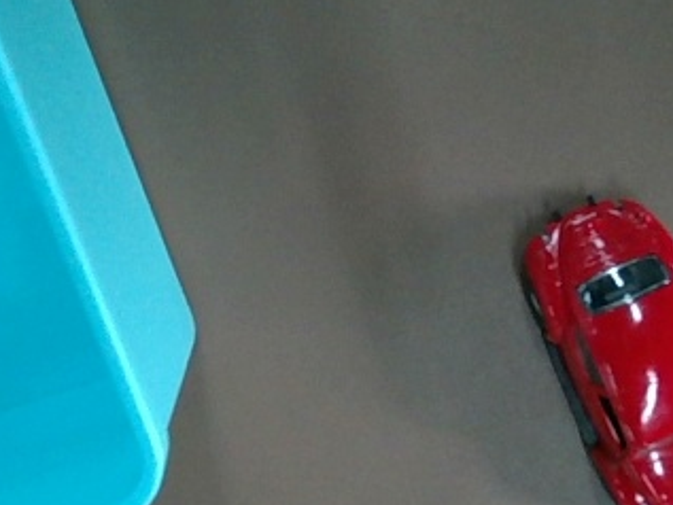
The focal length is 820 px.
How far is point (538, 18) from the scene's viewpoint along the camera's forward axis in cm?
24.8

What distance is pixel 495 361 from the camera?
0.265 metres

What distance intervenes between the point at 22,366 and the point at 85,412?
3.2cm

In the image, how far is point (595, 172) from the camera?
0.837ft

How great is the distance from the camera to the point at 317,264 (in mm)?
260

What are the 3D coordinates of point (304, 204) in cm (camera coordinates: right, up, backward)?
(-0.9, 1.5, -25.7)

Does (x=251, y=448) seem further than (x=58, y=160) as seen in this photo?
Yes

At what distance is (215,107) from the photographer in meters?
0.253

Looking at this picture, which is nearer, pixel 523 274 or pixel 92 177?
pixel 92 177

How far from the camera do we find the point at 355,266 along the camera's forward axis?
26.0cm

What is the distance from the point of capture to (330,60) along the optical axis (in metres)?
0.251

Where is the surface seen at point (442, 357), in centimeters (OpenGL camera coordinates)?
(3.5, -3.4, -26.4)

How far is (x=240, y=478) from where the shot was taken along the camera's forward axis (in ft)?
0.888

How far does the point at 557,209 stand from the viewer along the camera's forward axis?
0.257m

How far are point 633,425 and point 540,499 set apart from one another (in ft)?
0.180

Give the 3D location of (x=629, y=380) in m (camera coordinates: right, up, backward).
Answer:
(0.085, -0.037, -0.231)

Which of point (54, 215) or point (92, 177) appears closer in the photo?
point (54, 215)

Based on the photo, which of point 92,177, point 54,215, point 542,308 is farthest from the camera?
point 542,308

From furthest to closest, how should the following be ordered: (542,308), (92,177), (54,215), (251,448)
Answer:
(251,448) > (542,308) > (92,177) > (54,215)

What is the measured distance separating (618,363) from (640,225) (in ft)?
0.134

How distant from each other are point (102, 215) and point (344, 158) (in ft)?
0.276

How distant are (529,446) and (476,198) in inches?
3.36

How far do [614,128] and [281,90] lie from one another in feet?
0.340
